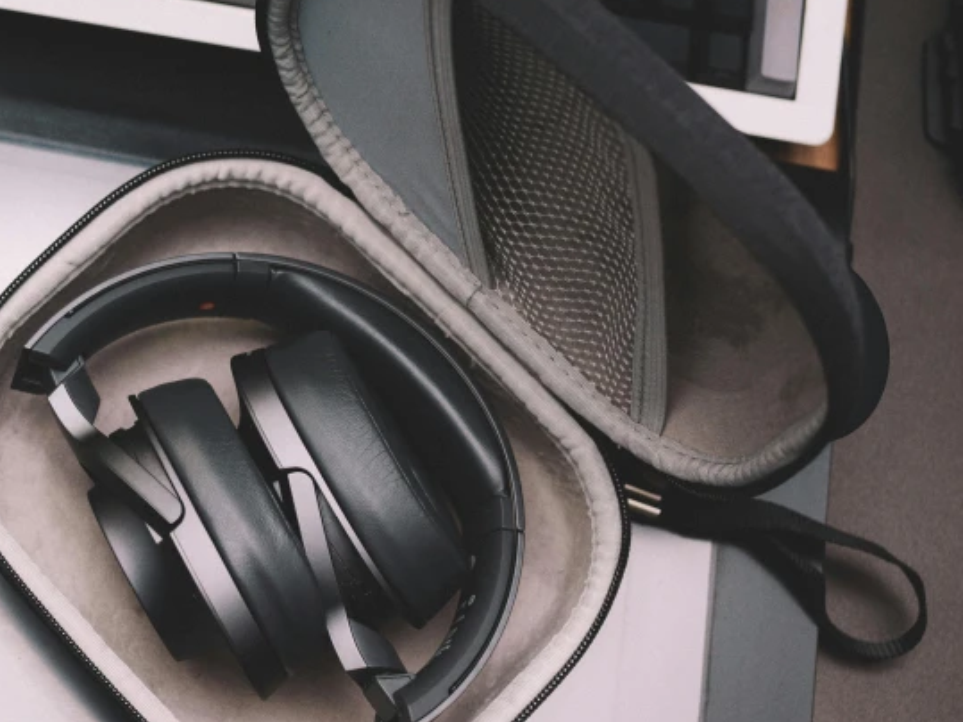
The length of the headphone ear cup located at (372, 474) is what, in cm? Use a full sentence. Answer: The maximum extent of the headphone ear cup located at (372, 474) is roughly 9.7 centimeters.
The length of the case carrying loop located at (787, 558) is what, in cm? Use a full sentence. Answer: The maximum extent of the case carrying loop located at (787, 558) is roughly 11.4 centimeters.
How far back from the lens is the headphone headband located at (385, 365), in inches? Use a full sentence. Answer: From the lens, the headphone headband located at (385, 365) is about 23.9 inches away.
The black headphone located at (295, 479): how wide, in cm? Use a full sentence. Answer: Width-wise, the black headphone located at (295, 479) comes in at 17.3 centimeters.
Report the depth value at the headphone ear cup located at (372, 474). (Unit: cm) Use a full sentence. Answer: The depth of the headphone ear cup located at (372, 474) is 57.7 centimeters.
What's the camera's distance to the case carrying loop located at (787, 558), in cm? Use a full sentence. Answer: The case carrying loop located at (787, 558) sits 63.0 centimeters from the camera.
